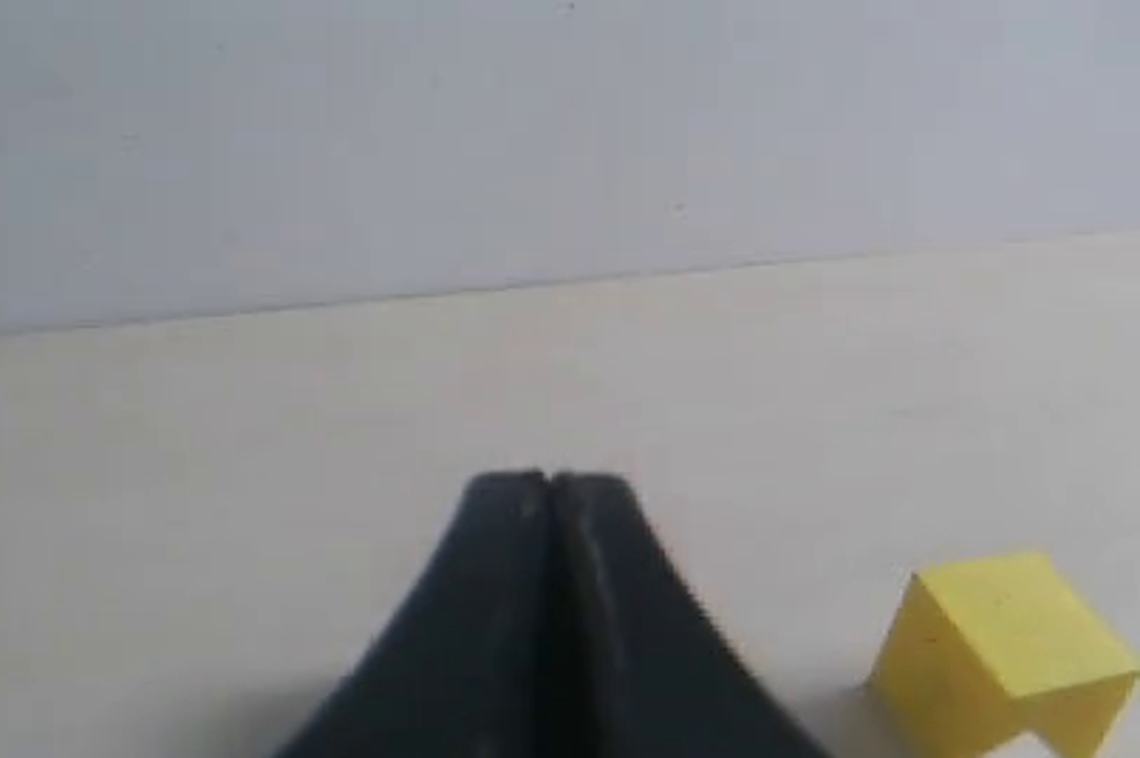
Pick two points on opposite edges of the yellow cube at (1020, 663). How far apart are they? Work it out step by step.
Actual size ≈ 9.1 cm
Edge pixels: (877, 666), (1135, 661)
Apparent size = sqrt((1135 - 877)^2 + (666 - 661)^2) = 258 px
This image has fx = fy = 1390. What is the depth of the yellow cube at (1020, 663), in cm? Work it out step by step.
Depth = focal length * actual size / apparent size = 1390 * 9.1 / 258 = 49.0 cm
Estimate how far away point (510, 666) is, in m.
0.085
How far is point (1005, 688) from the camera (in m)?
0.479
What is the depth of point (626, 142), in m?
0.711
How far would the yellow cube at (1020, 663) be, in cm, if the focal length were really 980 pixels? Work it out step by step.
Depth = focal length * actual size / apparent size = 980 * 9.1 / 258 = 34.6 cm
